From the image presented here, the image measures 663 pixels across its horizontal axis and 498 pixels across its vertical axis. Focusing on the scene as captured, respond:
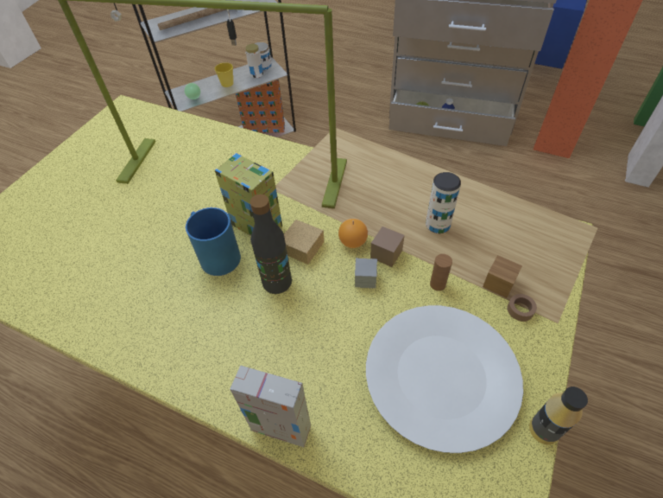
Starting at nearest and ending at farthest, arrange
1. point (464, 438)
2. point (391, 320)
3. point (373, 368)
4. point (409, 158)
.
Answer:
1. point (464, 438)
2. point (373, 368)
3. point (391, 320)
4. point (409, 158)

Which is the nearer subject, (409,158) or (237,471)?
(409,158)

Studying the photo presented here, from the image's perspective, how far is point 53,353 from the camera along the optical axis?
164.0 cm

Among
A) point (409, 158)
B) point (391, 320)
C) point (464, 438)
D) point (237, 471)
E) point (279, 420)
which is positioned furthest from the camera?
point (237, 471)

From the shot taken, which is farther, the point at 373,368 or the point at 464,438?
the point at 373,368

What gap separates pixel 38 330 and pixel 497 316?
86.6 centimetres

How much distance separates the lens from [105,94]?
1026 mm

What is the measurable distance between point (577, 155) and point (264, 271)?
185.7 centimetres

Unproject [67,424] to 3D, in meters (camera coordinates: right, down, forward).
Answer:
(-0.830, 0.550, 1.486)

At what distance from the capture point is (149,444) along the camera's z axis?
1.439m

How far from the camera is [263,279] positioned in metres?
0.900

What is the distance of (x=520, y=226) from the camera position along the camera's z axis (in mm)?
1010

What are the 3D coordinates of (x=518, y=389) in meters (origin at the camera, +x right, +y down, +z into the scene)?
(0.305, 0.229, 0.777)

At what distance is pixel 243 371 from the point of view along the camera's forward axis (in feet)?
2.114

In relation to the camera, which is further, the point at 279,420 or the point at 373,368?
the point at 373,368

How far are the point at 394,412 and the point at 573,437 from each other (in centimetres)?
94.0

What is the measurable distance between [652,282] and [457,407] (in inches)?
53.71

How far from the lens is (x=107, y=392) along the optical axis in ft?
5.068

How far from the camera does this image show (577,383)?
4.958 feet

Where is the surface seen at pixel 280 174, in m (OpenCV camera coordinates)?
(-0.124, -0.181, 1.140)

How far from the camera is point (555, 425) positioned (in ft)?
2.234

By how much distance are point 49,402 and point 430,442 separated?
4.423ft

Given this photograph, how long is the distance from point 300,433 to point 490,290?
45.5 cm
